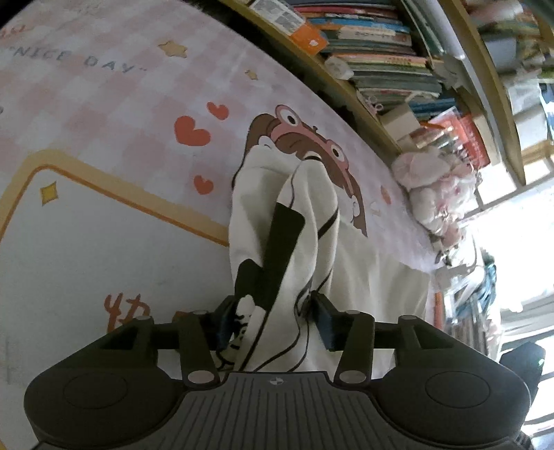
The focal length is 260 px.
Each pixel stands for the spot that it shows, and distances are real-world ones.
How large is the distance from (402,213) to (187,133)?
0.43 metres

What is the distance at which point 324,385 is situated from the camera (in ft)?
0.19

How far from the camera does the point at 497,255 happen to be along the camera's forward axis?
4.358 ft

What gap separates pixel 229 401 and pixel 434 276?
59.0 cm

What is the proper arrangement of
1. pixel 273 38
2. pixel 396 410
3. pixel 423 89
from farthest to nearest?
1. pixel 423 89
2. pixel 273 38
3. pixel 396 410

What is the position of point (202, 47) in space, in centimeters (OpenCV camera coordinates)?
(-9.1, -23.2, 24.1)

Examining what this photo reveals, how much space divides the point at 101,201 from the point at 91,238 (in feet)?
0.08

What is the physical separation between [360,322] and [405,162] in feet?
1.67

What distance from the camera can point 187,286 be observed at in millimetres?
149

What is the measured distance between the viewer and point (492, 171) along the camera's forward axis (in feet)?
1.79

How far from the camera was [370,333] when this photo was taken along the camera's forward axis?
79 mm

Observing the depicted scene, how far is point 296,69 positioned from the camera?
396 millimetres

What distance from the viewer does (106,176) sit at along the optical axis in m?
0.13

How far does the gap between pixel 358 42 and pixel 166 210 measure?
48.4cm

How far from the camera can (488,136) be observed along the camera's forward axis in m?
0.45

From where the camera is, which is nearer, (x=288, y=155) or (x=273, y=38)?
(x=288, y=155)

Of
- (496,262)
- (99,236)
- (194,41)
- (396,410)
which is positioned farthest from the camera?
(496,262)

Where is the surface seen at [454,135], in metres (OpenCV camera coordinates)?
(0.430, -0.249, 0.481)

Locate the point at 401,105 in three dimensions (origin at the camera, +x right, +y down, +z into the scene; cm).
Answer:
(26.4, -28.4, 45.3)

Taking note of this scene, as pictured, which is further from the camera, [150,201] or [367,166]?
[367,166]

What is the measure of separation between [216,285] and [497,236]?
1.72m

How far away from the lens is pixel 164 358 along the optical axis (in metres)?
0.12

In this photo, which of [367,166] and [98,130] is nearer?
[98,130]
